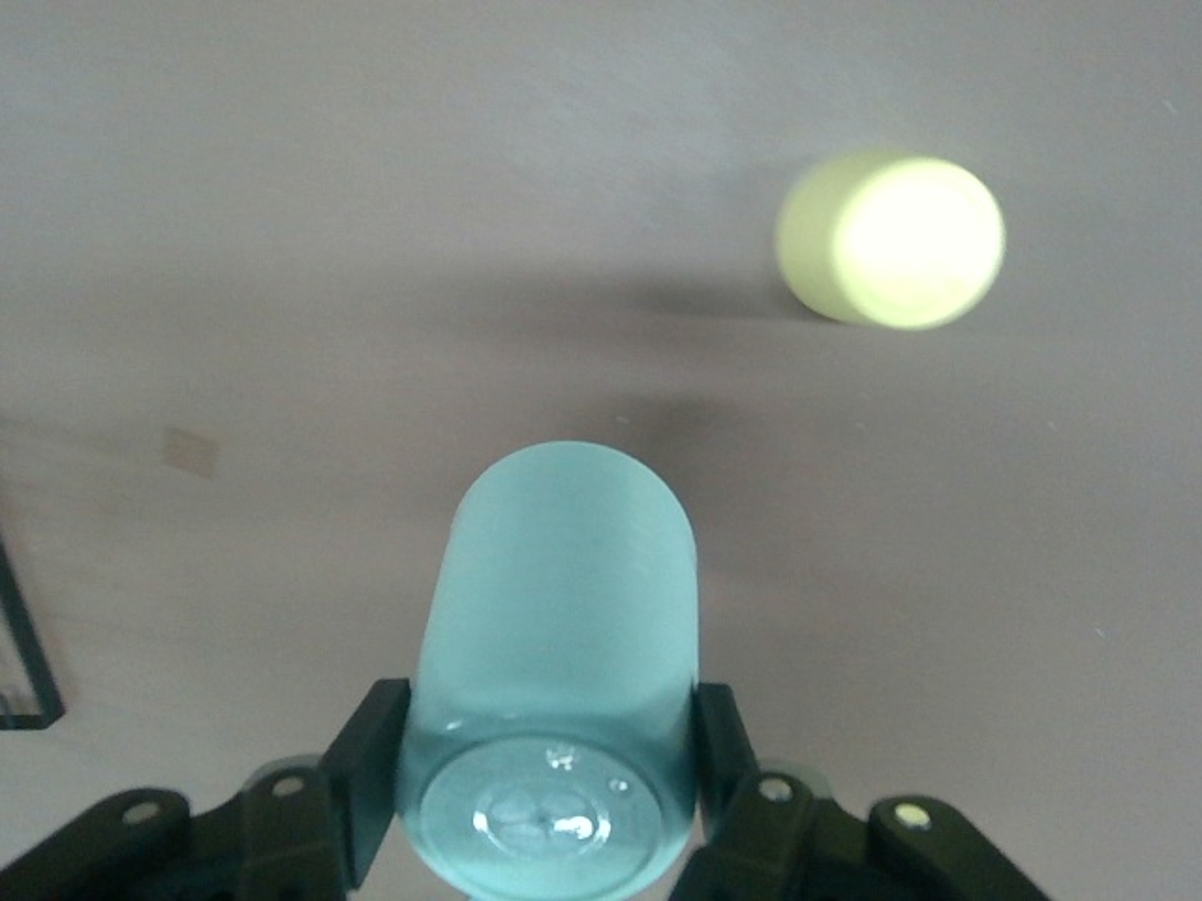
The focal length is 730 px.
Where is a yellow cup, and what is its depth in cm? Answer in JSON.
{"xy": [893, 241], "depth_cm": 24.8}
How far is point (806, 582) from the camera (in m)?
0.382
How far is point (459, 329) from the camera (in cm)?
35.6
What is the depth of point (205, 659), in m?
0.436
